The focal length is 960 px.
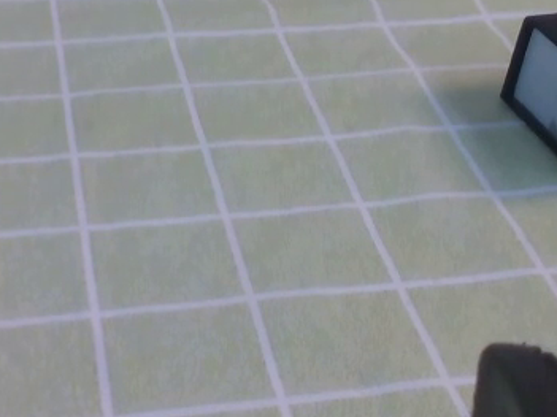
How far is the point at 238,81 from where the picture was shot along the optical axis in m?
0.398

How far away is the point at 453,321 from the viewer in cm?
30.4

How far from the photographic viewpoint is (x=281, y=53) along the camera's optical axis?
0.418 m

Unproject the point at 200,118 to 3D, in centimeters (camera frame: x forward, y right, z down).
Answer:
(37.5, -3.0, -3.6)

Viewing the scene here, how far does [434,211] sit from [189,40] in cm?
14.2

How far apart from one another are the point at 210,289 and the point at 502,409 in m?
0.207

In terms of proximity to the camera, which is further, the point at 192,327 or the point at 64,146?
the point at 64,146

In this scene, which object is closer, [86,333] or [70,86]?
[86,333]

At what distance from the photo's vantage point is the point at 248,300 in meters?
0.301

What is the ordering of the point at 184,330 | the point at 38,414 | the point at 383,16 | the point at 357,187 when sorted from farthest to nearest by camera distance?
the point at 383,16
the point at 357,187
the point at 184,330
the point at 38,414

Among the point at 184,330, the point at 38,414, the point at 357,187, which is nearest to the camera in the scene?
the point at 38,414

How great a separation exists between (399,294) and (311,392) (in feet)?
0.169

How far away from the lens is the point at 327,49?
0.424m

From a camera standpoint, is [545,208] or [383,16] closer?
[545,208]

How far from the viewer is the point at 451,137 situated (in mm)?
380

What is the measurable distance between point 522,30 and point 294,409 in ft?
0.623

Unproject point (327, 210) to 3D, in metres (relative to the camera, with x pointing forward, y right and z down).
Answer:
(0.339, 0.017, 0.001)

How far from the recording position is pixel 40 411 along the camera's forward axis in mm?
260

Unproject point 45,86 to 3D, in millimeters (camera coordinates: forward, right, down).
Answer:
(382, -94, -50)

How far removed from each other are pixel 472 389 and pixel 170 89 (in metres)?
0.176

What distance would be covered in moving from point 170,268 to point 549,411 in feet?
0.725

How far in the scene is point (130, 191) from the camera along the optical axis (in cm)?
33.7

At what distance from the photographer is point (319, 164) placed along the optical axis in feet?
1.180
